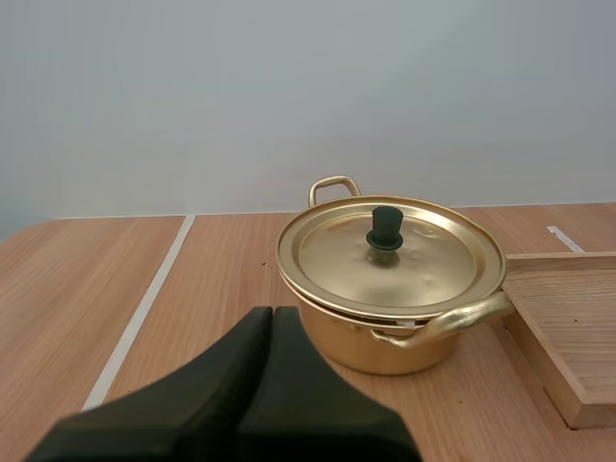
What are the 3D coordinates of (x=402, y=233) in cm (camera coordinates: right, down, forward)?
(7.1, 0.4, 30.2)

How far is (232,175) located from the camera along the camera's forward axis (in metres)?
0.468

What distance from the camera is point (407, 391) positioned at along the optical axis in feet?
0.851

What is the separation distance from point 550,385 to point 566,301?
0.099 meters

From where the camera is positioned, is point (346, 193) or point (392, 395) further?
point (346, 193)

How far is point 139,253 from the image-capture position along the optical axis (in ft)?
1.370

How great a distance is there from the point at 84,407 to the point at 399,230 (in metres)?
0.264

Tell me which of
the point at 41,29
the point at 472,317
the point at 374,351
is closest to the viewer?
the point at 472,317

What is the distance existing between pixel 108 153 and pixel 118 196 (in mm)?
58

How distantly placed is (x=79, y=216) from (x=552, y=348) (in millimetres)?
540

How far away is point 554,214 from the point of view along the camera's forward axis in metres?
0.475

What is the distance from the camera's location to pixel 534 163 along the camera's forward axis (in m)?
0.470

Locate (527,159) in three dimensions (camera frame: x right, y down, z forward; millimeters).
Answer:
(268, -87, 467)

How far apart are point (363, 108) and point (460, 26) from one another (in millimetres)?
128

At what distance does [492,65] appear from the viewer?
40.9 centimetres

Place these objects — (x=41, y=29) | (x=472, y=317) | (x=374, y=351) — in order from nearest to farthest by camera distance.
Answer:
(x=472, y=317) → (x=374, y=351) → (x=41, y=29)

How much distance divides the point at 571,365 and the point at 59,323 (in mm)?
412

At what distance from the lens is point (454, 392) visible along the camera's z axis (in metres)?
0.258

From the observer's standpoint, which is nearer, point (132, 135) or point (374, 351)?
point (374, 351)

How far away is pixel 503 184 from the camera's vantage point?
484 mm

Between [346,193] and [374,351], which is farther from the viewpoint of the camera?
[346,193]

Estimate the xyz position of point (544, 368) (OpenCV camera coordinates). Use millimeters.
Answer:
(160, 97, 258)

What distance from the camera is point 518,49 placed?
0.401 meters
